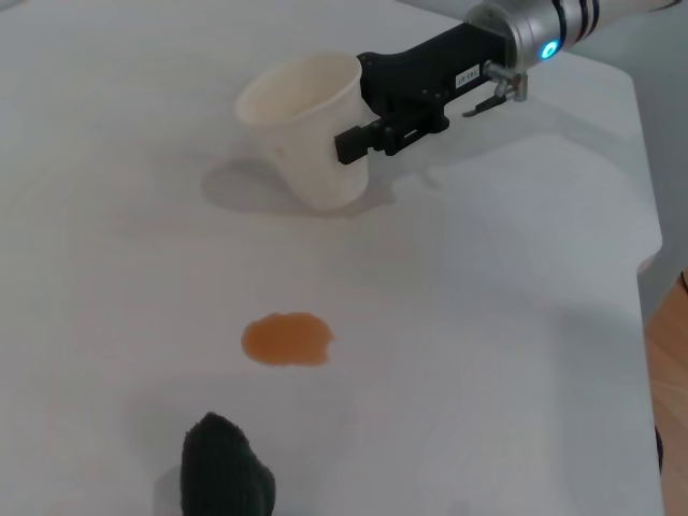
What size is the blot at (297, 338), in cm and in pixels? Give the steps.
Physical span ≈ 4.8 cm
Edge pixels: (242, 337), (331, 340)
Span in the image = √((331 - 242)² + (340 - 337)²) = 89 px
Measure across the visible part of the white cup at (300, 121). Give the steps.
Physical span ≈ 9.1 cm
Edge pixels: (296, 61), (306, 203)
Span in the image = √((306 - 296)² + (203 - 61)²) = 142 px
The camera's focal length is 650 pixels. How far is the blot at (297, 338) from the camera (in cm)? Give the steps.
Depth = focal length × physical span / span in the image = 650 × 4.8 / 89 = 35.1 cm
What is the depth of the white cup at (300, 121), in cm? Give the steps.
Depth = focal length × physical span / span in the image = 650 × 9.1 / 142 = 41.7 cm
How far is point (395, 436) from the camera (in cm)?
31.4
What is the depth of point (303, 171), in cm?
40.8
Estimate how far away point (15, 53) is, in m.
0.54
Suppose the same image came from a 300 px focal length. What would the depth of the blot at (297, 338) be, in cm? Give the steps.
Depth = focal length × physical span / span in the image = 300 × 4.8 / 89 = 16.2 cm
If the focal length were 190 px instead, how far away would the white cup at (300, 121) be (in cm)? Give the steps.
Depth = focal length × physical span / span in the image = 190 × 9.1 / 142 = 12.2 cm
